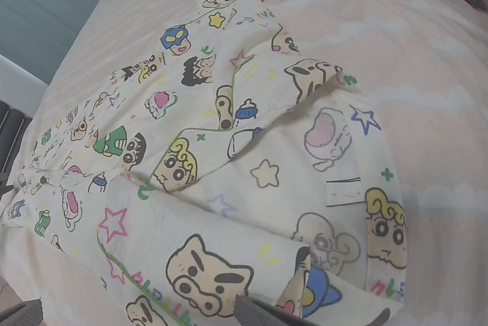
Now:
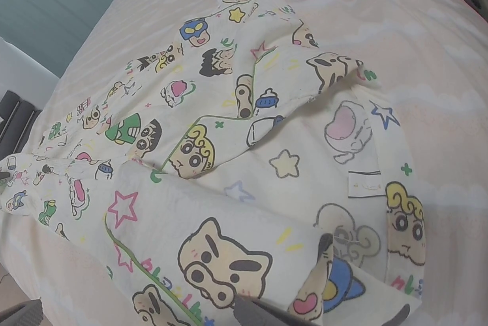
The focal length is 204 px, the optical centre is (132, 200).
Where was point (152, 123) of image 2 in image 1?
[137, 137]
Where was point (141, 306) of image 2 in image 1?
[134, 315]
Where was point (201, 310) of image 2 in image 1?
[191, 318]
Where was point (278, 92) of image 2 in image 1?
[257, 102]
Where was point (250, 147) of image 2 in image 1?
[230, 159]
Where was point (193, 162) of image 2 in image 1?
[177, 176]
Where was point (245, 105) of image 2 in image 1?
[225, 117]
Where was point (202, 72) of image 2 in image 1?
[184, 82]
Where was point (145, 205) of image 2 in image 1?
[134, 221]
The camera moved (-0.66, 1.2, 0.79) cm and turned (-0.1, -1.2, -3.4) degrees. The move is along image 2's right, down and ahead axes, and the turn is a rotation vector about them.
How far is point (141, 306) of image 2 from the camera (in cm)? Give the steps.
In image 1: (134, 315)
Lens distortion: too large to triangulate
Depth ≈ 13.2 cm
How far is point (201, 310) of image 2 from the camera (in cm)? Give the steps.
In image 1: (191, 318)
Lens distortion: too large to triangulate
Depth ≈ 10.1 cm
